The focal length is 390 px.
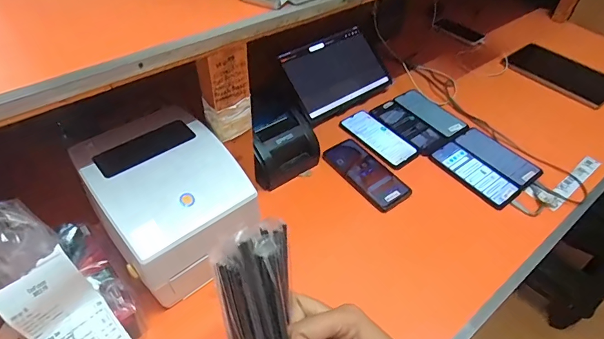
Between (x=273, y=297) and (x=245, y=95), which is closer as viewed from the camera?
(x=273, y=297)

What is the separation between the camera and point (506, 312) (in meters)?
1.42

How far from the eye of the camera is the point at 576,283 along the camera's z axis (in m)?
1.35

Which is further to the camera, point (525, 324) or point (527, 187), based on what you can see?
point (525, 324)

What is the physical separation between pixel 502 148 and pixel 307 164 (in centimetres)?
40.6

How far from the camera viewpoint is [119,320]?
0.47 m

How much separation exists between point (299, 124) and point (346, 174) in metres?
0.13

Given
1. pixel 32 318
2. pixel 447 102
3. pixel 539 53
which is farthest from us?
pixel 539 53

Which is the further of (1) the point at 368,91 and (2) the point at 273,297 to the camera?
(1) the point at 368,91

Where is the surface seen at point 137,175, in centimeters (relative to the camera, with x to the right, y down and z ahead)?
(-20.7, 0.8, 49.4)

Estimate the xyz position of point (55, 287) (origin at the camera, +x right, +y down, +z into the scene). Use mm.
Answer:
(-271, 129, 430)

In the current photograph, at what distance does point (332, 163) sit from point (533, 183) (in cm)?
37.2

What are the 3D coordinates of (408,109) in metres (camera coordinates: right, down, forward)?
(0.236, -0.133, 0.871)

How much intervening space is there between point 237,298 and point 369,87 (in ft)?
2.33

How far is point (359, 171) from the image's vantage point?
2.426 ft

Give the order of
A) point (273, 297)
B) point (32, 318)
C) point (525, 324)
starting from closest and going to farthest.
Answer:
point (273, 297)
point (32, 318)
point (525, 324)

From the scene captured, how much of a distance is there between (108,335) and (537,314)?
1.49m

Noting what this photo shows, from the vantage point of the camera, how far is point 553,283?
137.6cm

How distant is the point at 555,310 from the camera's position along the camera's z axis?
139.3cm

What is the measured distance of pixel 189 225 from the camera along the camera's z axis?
47.6 cm

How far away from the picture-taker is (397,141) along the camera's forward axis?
80.1 centimetres

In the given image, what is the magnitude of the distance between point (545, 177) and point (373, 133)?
372 mm

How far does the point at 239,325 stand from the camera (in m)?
0.28
